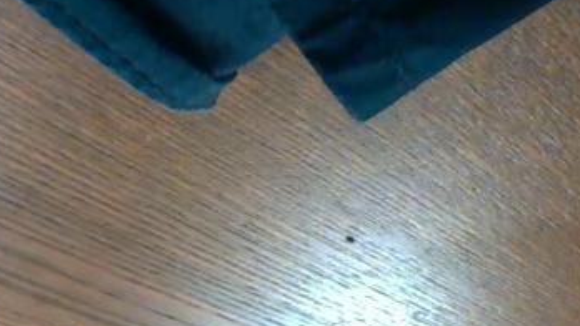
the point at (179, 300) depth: 0.170 m.
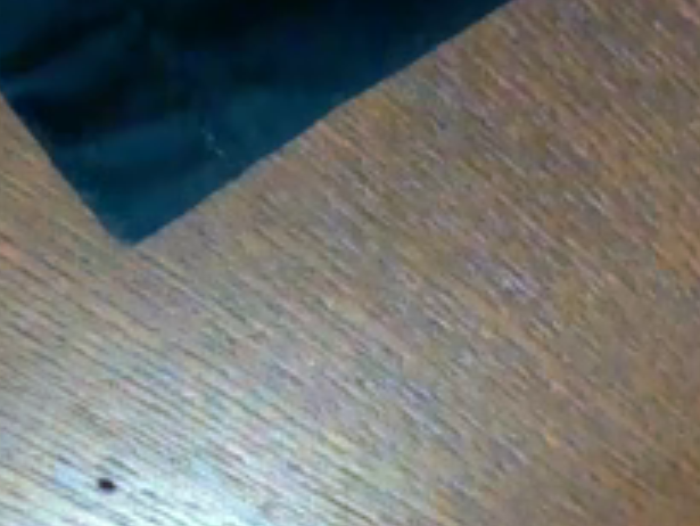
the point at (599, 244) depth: 0.165 m.
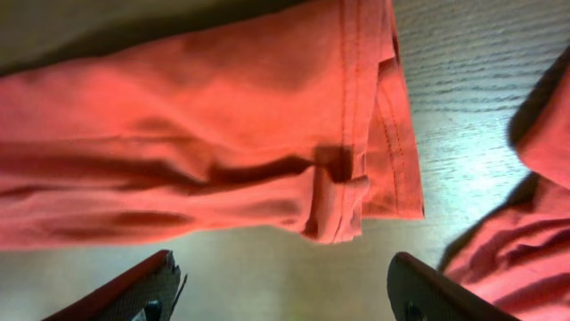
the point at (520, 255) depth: 0.181 m.
